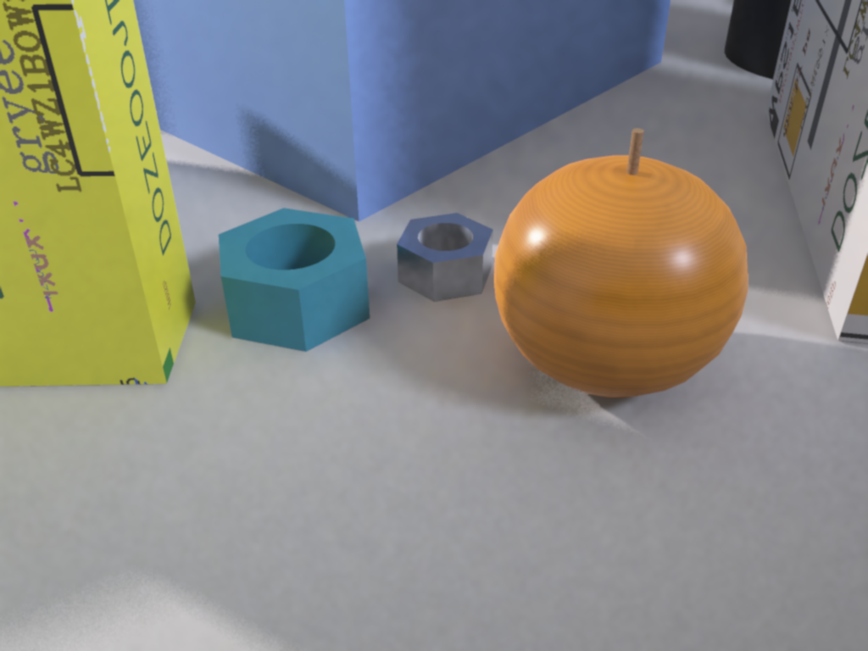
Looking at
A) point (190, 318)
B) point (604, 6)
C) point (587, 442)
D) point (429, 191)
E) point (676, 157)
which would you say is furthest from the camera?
point (604, 6)

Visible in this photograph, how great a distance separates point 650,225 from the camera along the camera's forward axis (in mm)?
184

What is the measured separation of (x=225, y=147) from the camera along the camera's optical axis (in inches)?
12.78

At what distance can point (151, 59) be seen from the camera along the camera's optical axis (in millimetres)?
332

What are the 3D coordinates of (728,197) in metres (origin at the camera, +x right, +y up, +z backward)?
(0.103, 0.045, -0.302)

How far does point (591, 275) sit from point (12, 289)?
13.4 centimetres

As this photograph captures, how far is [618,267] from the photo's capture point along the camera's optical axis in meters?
0.183

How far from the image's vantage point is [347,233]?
0.244 meters

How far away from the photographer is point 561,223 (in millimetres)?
190

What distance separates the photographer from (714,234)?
18.8cm

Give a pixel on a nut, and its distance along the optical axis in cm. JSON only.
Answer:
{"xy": [297, 294], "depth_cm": 22.2}

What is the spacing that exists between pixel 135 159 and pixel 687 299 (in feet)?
0.421

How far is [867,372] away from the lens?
225 millimetres

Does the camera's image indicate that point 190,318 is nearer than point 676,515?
No

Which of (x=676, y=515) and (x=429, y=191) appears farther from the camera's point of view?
(x=429, y=191)

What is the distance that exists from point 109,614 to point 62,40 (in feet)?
0.368

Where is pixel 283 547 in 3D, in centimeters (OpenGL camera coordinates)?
(-3.1, -4.6, -18.1)

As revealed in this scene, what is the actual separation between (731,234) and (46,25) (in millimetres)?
148
